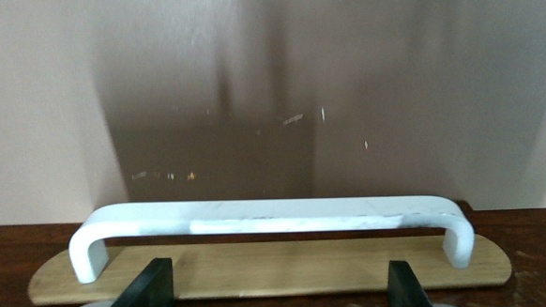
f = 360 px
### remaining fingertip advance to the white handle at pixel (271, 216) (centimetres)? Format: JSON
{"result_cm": 1.0}

